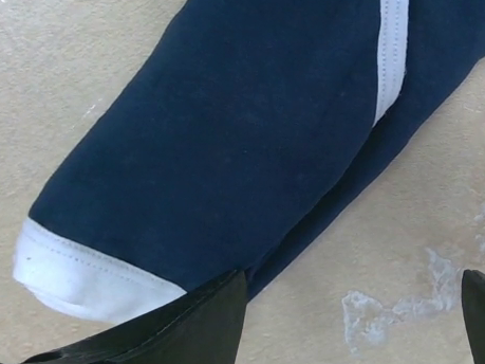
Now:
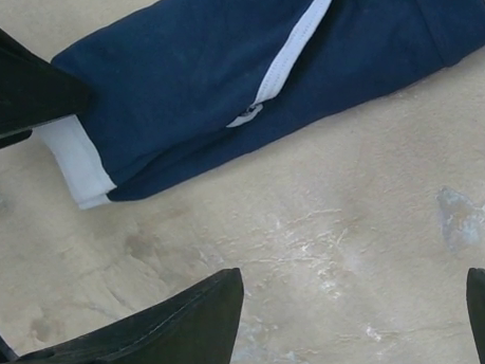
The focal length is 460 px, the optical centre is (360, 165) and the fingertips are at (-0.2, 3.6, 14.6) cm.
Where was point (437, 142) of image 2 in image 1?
[350, 242]
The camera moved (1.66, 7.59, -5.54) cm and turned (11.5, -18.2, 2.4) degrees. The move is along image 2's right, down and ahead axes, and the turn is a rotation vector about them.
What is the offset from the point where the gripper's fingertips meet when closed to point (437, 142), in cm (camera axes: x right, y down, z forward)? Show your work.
Match in image 1: (350, 242)
Lens distortion: small
Corrected for the turn = (350, 242) rotated by (-11.5, 18.2, -2.4) degrees = (510, 346)
Shift in y = 346 - 142 = 204 px
Pixels from centre = 346 - 165 = 181 px
Depth = (focal length · move down - pixels from centre · move ahead) / shift = (460 · 7.59 - 181 · (-5.54)) / 204 = (3491.4 - (-1002.74)) / 204 = 4494.14 / 204 = 22.0 cm
Right of the camera = (x - centre x) · depth / focal length = (437 - 360) · 22.0 / 460 = 3.7 cm
Down from the camera = (y - centre y) · depth / focal length = (142 - 165) · 22.0 / 460 = -1.1 cm
Offset = (right, down, depth) - fingertips = (3.7, -1.1, 22.0) - (-0.2, 3.6, 14.6) = (3.9, -4.7, 7.4) cm
Between the fingers? no
